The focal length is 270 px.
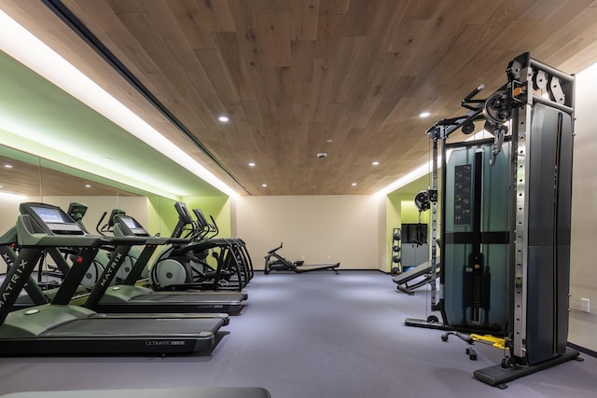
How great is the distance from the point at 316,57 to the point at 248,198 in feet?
25.7

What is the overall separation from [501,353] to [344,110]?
3083 mm

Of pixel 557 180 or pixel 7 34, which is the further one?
pixel 557 180

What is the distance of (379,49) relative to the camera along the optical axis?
2.02 metres

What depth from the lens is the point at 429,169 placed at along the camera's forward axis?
219 inches

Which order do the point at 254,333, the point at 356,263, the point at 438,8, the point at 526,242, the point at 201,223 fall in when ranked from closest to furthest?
the point at 438,8
the point at 526,242
the point at 254,333
the point at 201,223
the point at 356,263

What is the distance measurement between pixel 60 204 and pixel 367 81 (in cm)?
518

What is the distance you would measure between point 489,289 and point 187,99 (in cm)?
368

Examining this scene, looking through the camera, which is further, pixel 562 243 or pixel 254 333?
pixel 254 333

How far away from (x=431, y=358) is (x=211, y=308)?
3004mm

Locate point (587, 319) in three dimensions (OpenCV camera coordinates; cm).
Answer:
(286, 119, 268)

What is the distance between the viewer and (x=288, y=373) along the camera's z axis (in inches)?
96.4

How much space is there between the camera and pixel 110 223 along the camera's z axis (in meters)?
4.86

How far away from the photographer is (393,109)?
3000mm

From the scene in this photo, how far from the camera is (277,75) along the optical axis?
2.32 m

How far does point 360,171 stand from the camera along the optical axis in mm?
5953

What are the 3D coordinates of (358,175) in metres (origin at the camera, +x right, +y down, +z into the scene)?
(1.43, -0.55, 6.44)

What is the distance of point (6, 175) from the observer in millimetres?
3500

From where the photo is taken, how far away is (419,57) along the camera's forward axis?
2.12m

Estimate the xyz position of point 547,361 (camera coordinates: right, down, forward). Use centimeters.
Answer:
(223, 145, 243)

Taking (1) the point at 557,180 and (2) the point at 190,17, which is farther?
(1) the point at 557,180

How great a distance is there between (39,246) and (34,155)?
69.8 inches

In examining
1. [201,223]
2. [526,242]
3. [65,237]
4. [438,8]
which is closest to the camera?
[438,8]
